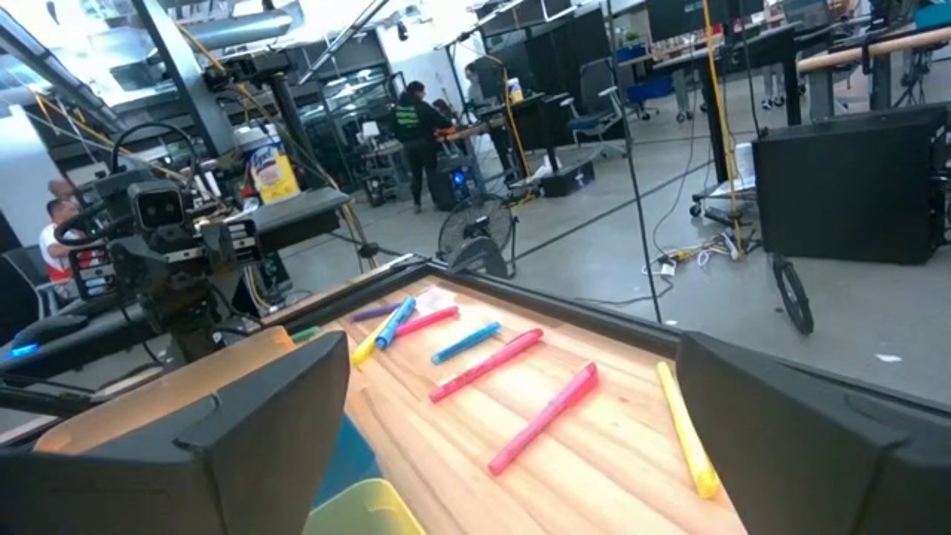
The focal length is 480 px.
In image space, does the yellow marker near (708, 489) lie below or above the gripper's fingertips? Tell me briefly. In the photo, the yellow marker near (708, 489) is below the gripper's fingertips.
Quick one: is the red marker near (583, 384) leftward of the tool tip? No
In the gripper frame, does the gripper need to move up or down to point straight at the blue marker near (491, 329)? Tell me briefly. Move down.
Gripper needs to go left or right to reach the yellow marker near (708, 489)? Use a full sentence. From the hand's current position, the yellow marker near (708, 489) is to the right.
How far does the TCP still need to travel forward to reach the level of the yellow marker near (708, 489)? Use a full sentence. In the gripper's forward direction, the gap from the tips to the yellow marker near (708, 489) measures 12.1 cm.
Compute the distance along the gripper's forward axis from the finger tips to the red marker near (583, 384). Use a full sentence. Moving straight along its axis, the tool tip reaches the level of the red marker near (583, 384) after 25.1 cm.
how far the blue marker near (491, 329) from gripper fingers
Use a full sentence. The blue marker near (491, 329) sits 44.3 cm from the gripper's fingertips.
